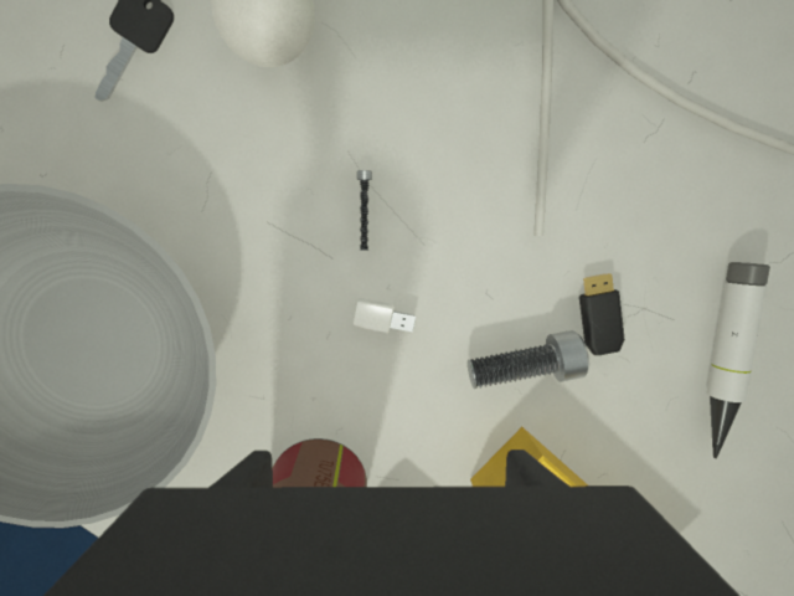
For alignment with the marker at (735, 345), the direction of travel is right.
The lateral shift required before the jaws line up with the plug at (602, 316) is 11 cm right.
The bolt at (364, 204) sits 23 cm from the camera.
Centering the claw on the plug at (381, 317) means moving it 0 cm left and 4 cm up.
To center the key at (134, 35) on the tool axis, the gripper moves 12 cm left and 17 cm up.
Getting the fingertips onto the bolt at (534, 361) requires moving 7 cm right, 2 cm up and 8 cm forward.
